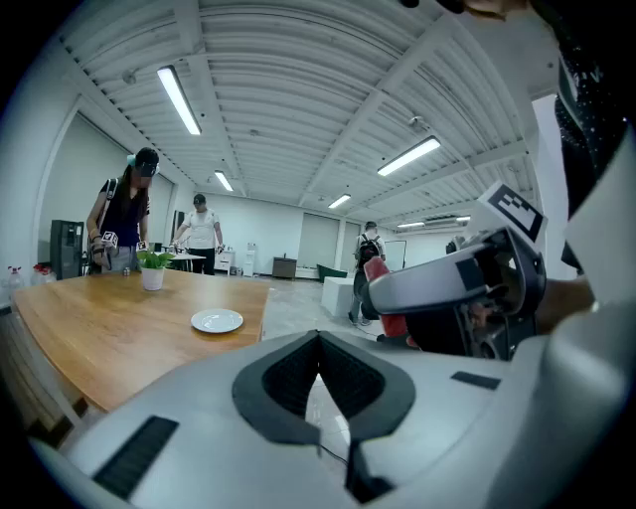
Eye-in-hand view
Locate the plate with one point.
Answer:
(217, 320)
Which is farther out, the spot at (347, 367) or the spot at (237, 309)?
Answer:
spot at (237, 309)
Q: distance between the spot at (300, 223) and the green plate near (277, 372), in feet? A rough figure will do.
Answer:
Not found.
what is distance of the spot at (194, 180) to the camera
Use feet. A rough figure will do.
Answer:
12
